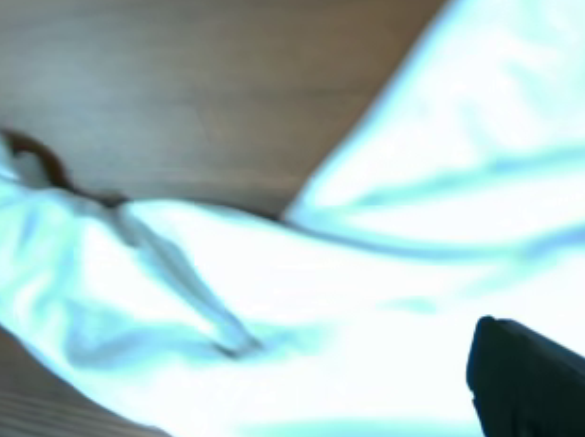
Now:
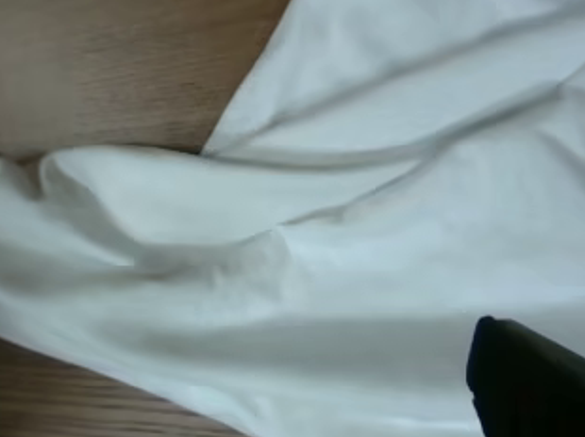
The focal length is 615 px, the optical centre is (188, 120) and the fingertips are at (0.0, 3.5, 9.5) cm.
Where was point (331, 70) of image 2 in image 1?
[431, 156]
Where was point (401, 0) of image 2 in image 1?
[511, 97]
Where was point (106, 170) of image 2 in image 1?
[192, 227]
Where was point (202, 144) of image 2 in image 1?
[283, 210]
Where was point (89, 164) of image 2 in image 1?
[176, 219]
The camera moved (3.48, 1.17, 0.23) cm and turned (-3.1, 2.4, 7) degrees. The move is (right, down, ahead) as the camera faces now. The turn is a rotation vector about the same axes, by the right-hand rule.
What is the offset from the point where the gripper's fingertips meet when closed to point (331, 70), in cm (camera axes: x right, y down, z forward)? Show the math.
Match in image 1: (431, 156)
Lens distortion: small
Corrected for the turn = (431, 156) rotated by (3.1, -2.4, -7) degrees = (402, 95)
Disparity in x = 402 - 331 = 71 px
Pixels from centre = 402 - 188 = 214 px
Depth = (focal length · move right - pixels from centre · move ahead) / disparity = (615 · 3.48 - 214 · 0.23) / 71 = (2140.2 - 49.22) / 71 = 2090.98 / 71 = 29.5 cm
Right of the camera = (x - centre x) · depth / focal length = (331 - 188) · 29.5 / 615 = 6.9 cm
Down from the camera = (y - centre y) · depth / focal length = (70 - 120) · 29.5 / 615 = -2.4 cm
Offset = (right, down, depth) - fingertips = (6.9, -2.4, 29.5) - (0.0, 3.5, 9.5) = (6.9, -5.9, 20.0) cm
Between the fingers? no
